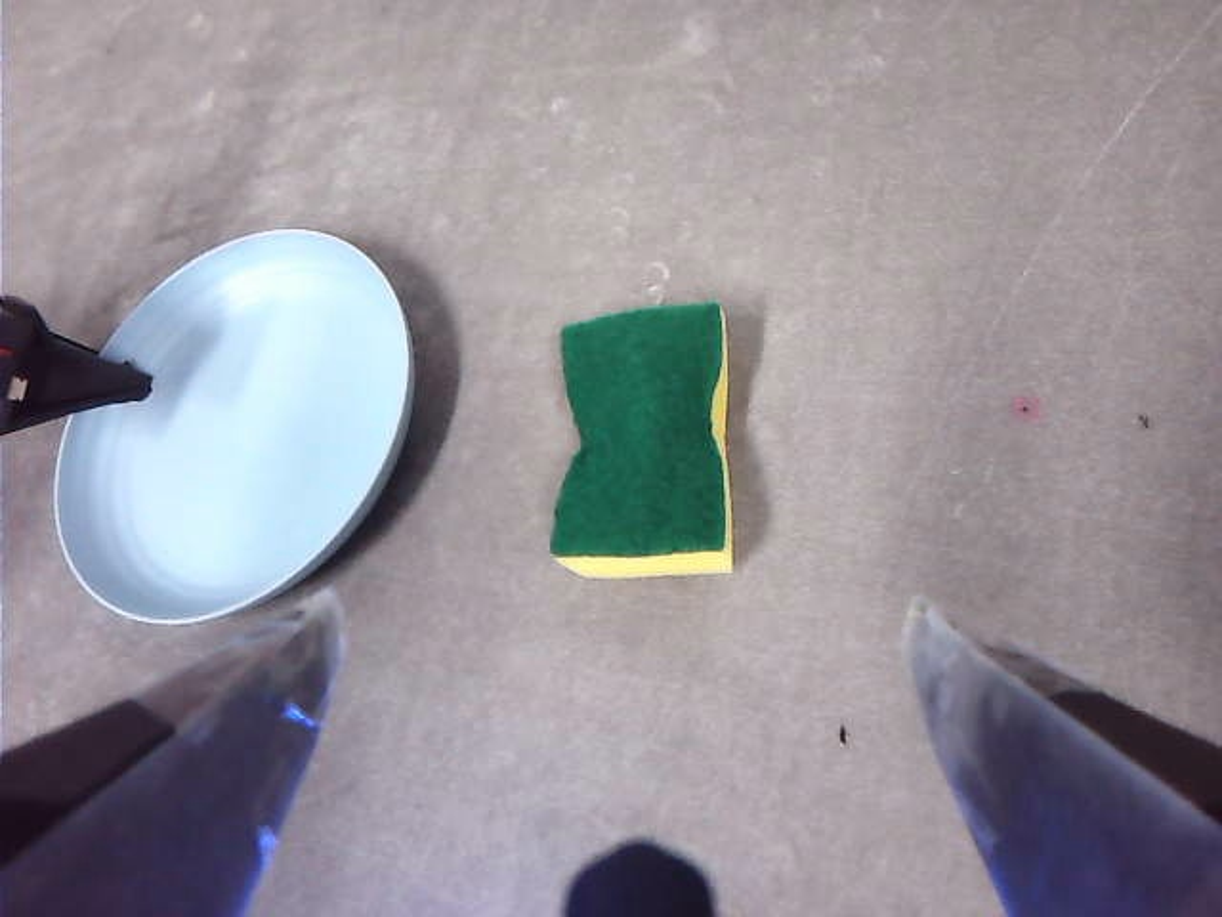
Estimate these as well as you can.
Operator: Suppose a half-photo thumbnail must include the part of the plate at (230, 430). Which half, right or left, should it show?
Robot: left
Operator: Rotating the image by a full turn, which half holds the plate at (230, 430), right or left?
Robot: left
